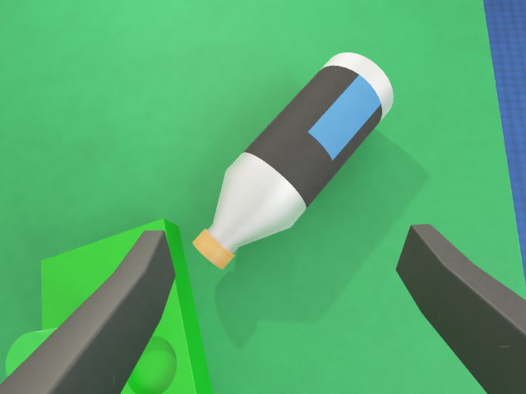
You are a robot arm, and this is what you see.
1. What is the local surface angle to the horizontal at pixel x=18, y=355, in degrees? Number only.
0
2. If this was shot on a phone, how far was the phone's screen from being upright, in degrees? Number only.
70
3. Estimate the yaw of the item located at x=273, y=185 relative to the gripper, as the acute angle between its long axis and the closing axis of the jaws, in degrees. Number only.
47
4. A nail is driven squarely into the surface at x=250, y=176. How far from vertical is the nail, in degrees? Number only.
7
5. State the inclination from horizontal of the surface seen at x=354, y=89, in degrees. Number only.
17
